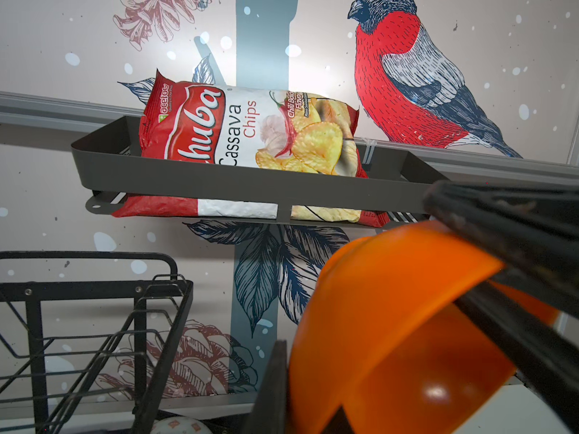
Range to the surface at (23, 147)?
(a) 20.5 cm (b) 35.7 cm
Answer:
(b) 35.7 cm
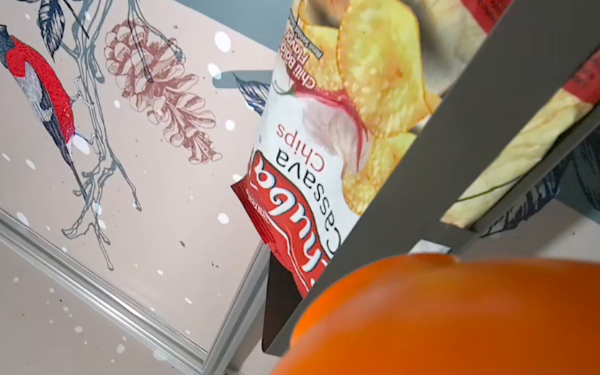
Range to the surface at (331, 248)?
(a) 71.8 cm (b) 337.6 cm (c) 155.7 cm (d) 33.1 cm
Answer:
(d) 33.1 cm
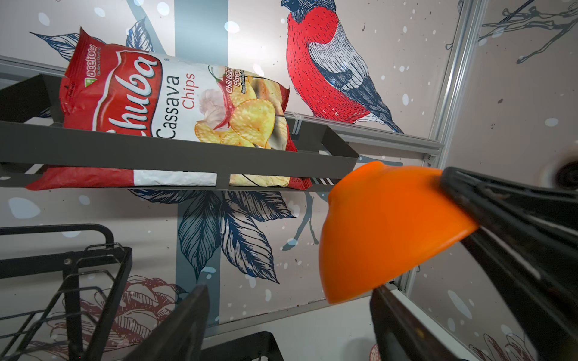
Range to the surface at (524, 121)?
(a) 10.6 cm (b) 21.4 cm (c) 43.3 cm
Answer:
(c) 43.3 cm
